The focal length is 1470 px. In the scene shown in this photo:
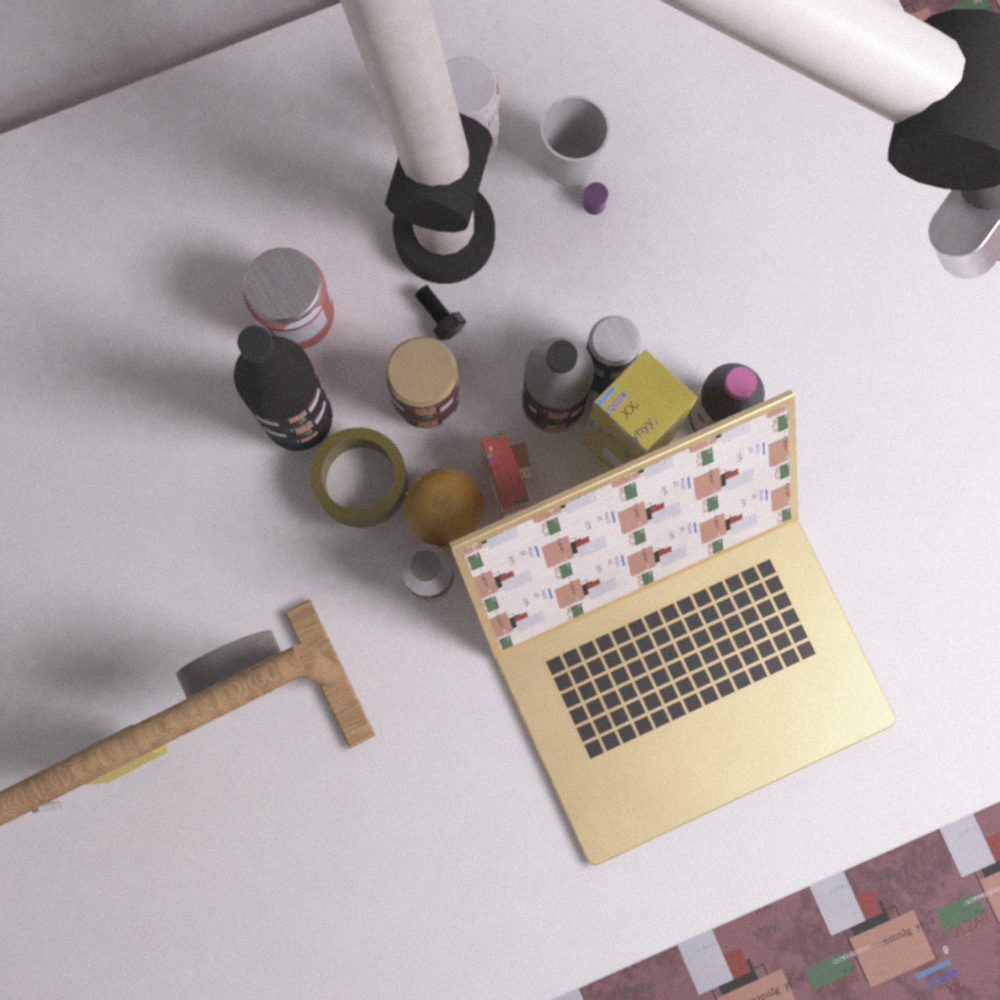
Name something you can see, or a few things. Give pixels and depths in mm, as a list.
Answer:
- box [637,413]: 1395 mm
- cylinder [595,198]: 1606 mm

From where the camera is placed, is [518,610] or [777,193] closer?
[518,610]

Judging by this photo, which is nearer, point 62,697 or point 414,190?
point 414,190

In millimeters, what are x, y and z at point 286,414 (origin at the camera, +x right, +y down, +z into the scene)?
(-207, -83, 1421)

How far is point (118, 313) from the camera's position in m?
1.613

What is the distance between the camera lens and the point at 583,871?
1.517m

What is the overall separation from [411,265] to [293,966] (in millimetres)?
747

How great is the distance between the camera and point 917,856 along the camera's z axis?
212.5cm

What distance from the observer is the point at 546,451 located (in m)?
1.590

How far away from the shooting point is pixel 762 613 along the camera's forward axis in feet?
5.084

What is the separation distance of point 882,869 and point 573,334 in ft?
3.278

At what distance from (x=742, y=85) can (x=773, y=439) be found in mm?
471

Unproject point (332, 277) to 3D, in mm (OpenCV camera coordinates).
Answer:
(-185, -246, 1621)

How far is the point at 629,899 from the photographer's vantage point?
4.964 feet

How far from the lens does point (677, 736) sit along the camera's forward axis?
1529 millimetres

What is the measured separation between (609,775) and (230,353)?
2.007 ft

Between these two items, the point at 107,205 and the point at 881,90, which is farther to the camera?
the point at 107,205

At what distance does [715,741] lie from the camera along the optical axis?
152.8 cm
